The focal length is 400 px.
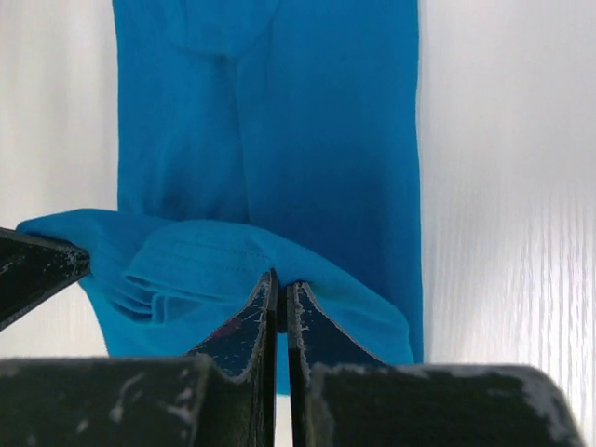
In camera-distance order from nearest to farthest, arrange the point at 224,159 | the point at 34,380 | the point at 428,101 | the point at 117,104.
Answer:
the point at 34,380 → the point at 428,101 → the point at 224,159 → the point at 117,104

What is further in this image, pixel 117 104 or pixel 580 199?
pixel 117 104

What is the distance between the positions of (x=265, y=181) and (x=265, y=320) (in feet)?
0.572

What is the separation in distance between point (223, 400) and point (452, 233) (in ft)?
0.687

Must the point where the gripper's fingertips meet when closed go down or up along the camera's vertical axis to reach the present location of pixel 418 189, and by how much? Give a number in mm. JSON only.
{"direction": "up", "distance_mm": 41}

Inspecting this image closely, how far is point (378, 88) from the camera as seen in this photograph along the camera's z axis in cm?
23.7

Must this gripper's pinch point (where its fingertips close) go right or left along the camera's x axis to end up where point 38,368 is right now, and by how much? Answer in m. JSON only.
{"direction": "left", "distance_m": 0.017}

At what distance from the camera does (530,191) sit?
211 millimetres

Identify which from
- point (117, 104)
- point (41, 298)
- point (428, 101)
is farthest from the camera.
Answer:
point (117, 104)

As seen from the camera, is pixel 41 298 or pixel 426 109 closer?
pixel 41 298

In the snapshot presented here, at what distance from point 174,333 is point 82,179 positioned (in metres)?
0.187

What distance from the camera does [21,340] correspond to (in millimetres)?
355

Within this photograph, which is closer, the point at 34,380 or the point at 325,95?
the point at 34,380

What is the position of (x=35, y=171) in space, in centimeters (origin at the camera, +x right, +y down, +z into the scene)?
(-22.7, -4.5, 34.5)

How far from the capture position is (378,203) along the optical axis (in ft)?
0.782

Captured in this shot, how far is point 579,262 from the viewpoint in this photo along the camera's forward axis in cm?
20.4

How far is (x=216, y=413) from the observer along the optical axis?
3.6cm

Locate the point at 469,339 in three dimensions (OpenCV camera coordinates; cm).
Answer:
(9.5, 6.5, 22.3)

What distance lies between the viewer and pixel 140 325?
0.211m

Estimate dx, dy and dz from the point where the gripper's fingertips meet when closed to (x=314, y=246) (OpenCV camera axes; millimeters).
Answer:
(15, -7, 104)

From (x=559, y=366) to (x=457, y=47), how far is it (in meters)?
0.179

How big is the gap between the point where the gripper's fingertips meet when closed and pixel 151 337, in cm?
11.0

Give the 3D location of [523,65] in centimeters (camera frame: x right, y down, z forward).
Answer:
(11.9, -8.3, 21.2)

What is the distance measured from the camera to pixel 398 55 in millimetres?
233

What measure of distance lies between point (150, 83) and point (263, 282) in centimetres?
22.8

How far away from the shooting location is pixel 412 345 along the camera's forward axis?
23.2cm

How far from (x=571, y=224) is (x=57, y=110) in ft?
1.240
